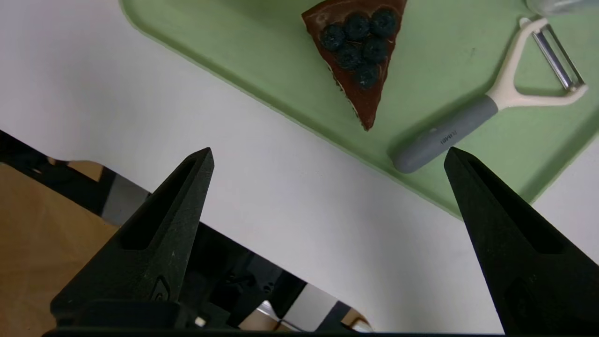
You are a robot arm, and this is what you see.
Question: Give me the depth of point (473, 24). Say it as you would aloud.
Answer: Twenty-two centimetres.

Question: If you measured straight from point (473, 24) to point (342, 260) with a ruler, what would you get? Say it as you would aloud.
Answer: Twenty-three centimetres.

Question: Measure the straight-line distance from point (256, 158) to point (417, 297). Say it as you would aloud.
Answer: Twenty-one centimetres.

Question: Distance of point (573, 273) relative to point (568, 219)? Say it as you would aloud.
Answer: Twenty-five centimetres.

